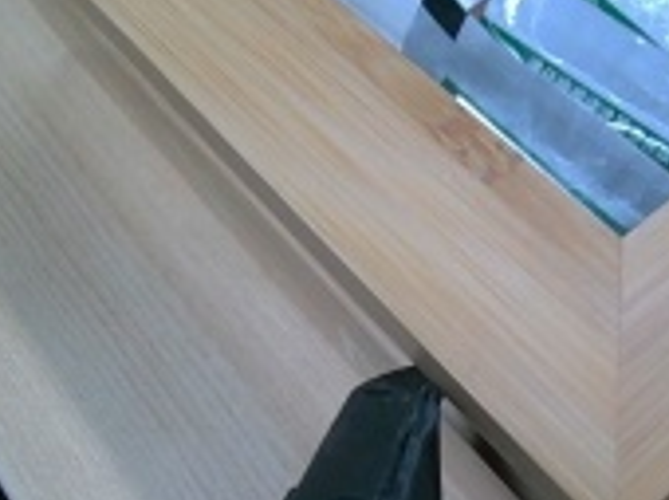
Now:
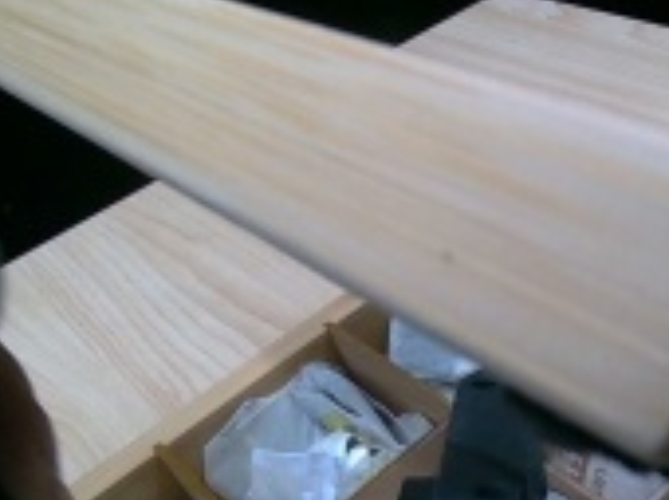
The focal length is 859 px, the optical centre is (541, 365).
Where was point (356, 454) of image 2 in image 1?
out of view
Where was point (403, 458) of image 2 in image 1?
out of view
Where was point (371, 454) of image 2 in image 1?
out of view
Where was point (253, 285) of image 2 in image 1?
out of view
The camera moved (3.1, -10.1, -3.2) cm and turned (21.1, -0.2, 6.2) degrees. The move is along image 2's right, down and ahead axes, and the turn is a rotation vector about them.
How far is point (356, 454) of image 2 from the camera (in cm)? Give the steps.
In image 1: out of view, so can't triangulate
Depth by eye ≈ 26.2 cm
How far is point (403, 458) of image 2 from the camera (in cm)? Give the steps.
In image 1: out of view, so can't triangulate
Depth by eye ≈ 25.1 cm
